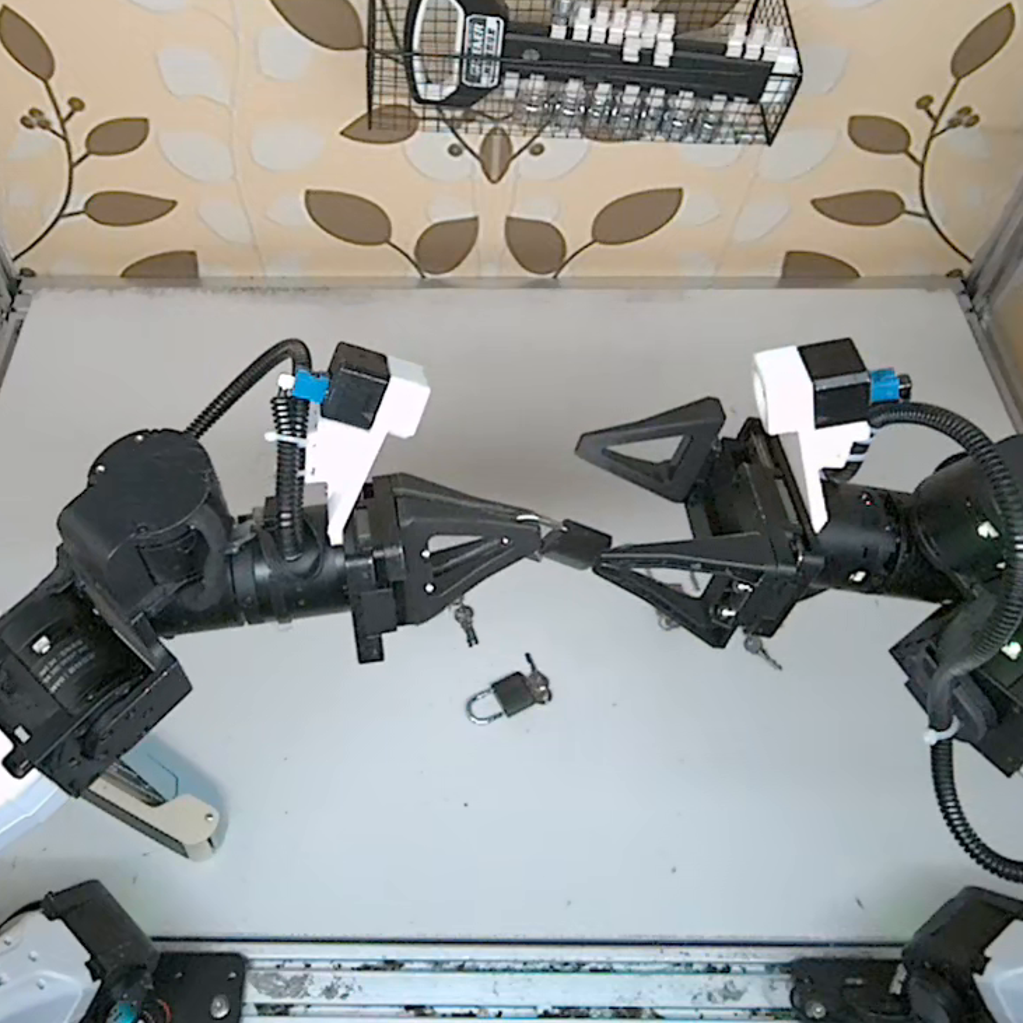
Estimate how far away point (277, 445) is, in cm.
49.1
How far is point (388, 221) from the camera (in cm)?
120.2
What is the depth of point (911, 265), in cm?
124.4
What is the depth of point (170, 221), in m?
1.202
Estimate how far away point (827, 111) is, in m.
1.075
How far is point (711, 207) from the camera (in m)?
1.185
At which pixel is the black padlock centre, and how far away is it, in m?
(519, 690), 0.906 m
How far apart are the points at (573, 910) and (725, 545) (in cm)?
47.0
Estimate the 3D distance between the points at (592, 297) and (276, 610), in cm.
79.3
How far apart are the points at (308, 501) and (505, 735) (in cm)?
47.1
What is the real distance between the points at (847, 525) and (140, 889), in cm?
63.3
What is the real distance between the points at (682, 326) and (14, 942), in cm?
90.7
